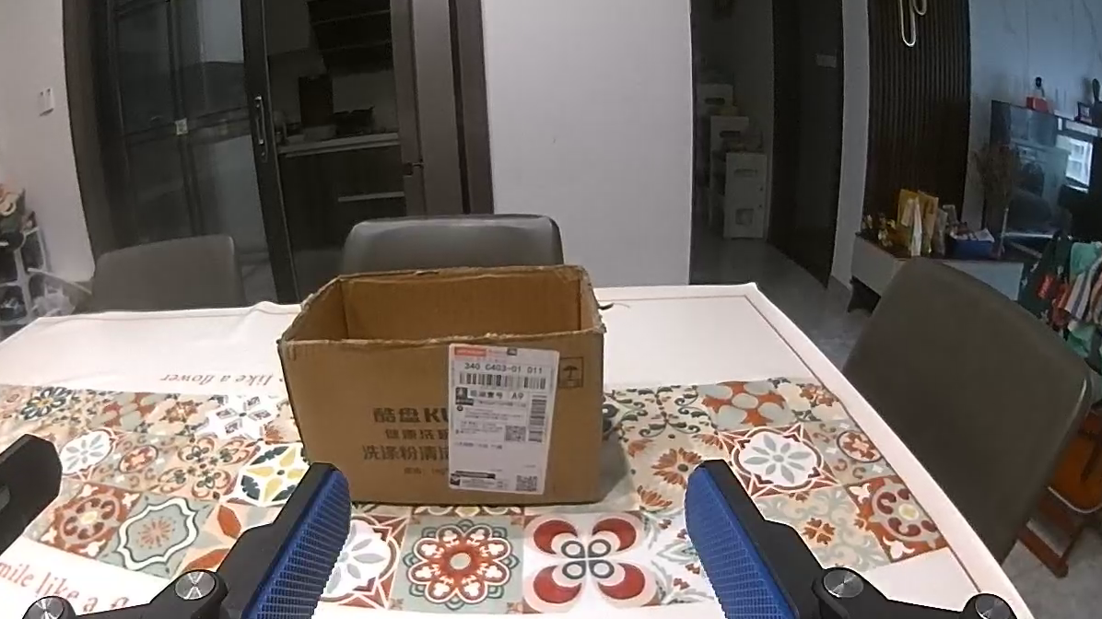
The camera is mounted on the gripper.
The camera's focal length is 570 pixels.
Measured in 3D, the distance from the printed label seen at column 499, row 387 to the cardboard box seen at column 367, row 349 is 0.094 metres.
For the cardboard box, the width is 0.227 metres.
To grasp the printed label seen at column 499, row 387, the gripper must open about 0.071 metres.
